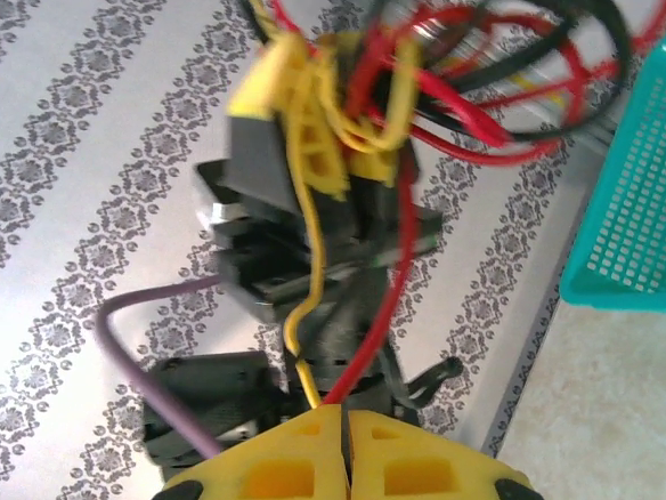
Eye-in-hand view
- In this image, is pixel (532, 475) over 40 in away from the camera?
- no
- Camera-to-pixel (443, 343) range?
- 27.2 in
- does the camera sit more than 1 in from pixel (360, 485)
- yes
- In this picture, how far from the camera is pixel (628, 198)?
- 19.3 in
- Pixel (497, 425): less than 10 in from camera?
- no
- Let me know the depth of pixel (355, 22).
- 28.0 in
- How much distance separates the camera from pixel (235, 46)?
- 26.6 in
